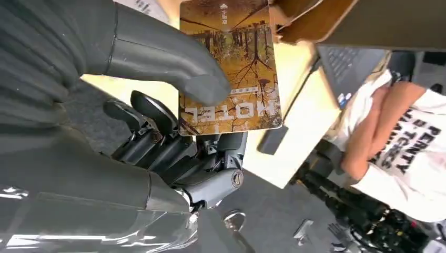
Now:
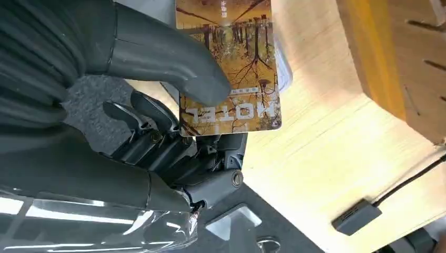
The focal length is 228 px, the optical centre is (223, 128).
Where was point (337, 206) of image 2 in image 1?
[256, 133]
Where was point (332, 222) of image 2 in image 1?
[257, 148]
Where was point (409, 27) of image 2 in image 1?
out of view
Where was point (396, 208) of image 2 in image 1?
[300, 124]
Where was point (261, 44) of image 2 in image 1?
moved
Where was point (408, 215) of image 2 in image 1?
[311, 128]
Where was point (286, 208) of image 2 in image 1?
hidden
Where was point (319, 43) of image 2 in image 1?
out of view
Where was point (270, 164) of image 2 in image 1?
hidden
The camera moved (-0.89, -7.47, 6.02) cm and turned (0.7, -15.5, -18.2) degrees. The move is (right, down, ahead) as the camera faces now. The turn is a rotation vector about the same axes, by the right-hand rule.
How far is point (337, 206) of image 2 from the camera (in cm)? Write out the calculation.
In image 1: (256, 133)
Lens distortion: small
Without the rotation = (256, 133) rotated by (-0.7, 15.5, 18.2) degrees = (318, 157)
Disparity in y = 157 - 206 = -49 px
Pixels from centre = 157 - 128 = 29 px
Depth = (focal length * move down - pixels from centre * move ahead) / disparity = (228 * (-7.47) - 29 * 6.02) / (-49) = (-1703.16 - 174.58) / (-49) = -1877.74 / (-49) = 38.3 cm
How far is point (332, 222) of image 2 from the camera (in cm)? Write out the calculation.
In image 1: (257, 148)
Lens distortion: small
Without the rotation = (257, 148) rotated by (-0.7, 15.5, 18.2) degrees = (314, 173)
Disparity in y = 173 - 222 = -49 px
Pixels from centre = 173 - 128 = 45 px
Depth = (focal length * move down - pixels from centre * move ahead) / disparity = (228 * (-7.47) - 45 * 6.02) / (-49) = (-1703.16 - 270.9) / (-49) = -1974.06 / (-49) = 40.3 cm
